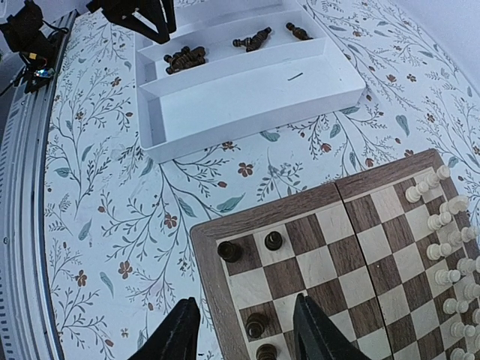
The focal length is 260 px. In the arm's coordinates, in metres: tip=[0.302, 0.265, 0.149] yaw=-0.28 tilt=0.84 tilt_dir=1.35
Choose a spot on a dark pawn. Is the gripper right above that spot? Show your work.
Dark pawn: at (274, 240)
Spot straight below the gripper: (253, 293)
Gap right in the picture ≈ 0.018 m
Gap up in the picture ≈ 0.043 m
Picture right, in the arm's axes = (cos(yaw), sin(yaw)) = (cos(-0.28), sin(-0.28)) = (0.961, -0.276)
Picture up, in the arm's axes = (-sin(yaw), cos(yaw)) = (0.276, 0.961)
Move = gap right · picture right + gap up · picture up = 0.018 · (0.961, -0.276) + 0.043 · (0.276, 0.961) = (0.029, 0.036) m
New position = tip + move = (0.302, 0.265) + (0.029, 0.036) = (0.331, 0.301) m
Length of the move = √(0.029² + 0.036²) = 0.046 m
Lined up (within 0.02 m)? 0.046 ≥ 0.02, so no
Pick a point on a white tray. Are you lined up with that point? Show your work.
White tray: at (244, 94)
Spot straight below the gripper: (253, 293)
Gap right in the picture ≈ -0.004 m
Gap up in the picture ≈ 0.229 m
Picture right, in the arm's axes = (cos(yaw), sin(yaw)) = (cos(-0.28), sin(-0.28)) = (0.961, -0.276)
Picture up, in the arm's axes = (-sin(yaw), cos(yaw)) = (0.276, 0.961)
Move = gap right · picture right + gap up · picture up = -0.004 · (0.961, -0.276) + 0.229 · (0.276, 0.961) = (0.059, 0.221) m
New position = tip + move = (0.302, 0.265) + (0.059, 0.221) = (0.361, 0.486) m
Length of the move = √(0.059² + 0.221²) = 0.229 m
Lined up (within 0.02 m)? 0.229 ≥ 0.02, so no
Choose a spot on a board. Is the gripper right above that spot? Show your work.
Board: at (352, 253)
Spot straight below the gripper: (253, 293)
Gap right in the picture ≈ 0.090 m
Gap up in the picture ≈ 0.029 m
Picture right, in the arm's axes = (cos(yaw), sin(yaw)) = (cos(-0.28), sin(-0.28)) = (0.961, -0.276)
Picture up, in the arm's axes = (-sin(yaw), cos(yaw)) = (0.276, 0.961)
Move = gap right · picture right + gap up · picture up = 0.090 · (0.961, -0.276) + 0.029 · (0.276, 0.961) = (0.094, 0.003) m
New position = tip + move = (0.302, 0.265) + (0.094, 0.003) = (0.396, 0.268) m
Length of the move = √(0.094² + 0.003²) = 0.094 m
Lined up (within 0.02 m)? 0.094 ≥ 0.02, so no
